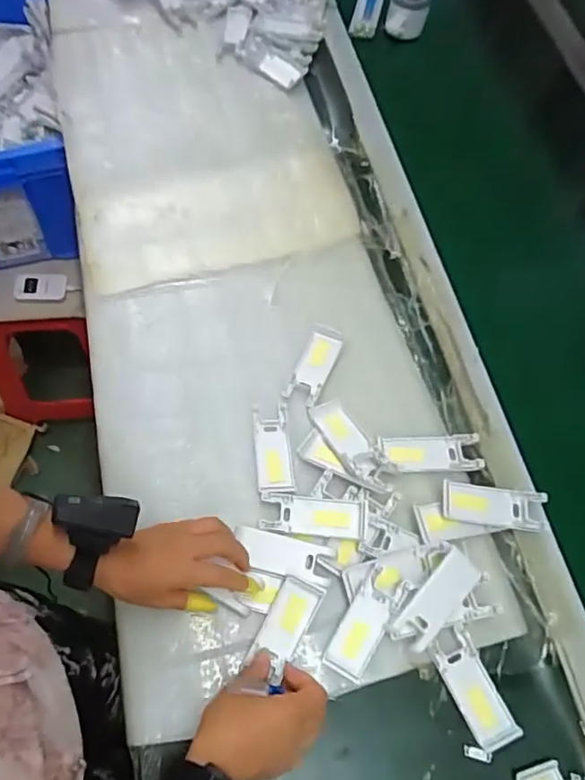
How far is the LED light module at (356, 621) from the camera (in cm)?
51.3
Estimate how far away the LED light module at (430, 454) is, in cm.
57.8
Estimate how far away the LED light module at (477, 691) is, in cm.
50.4
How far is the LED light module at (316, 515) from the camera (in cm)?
55.2
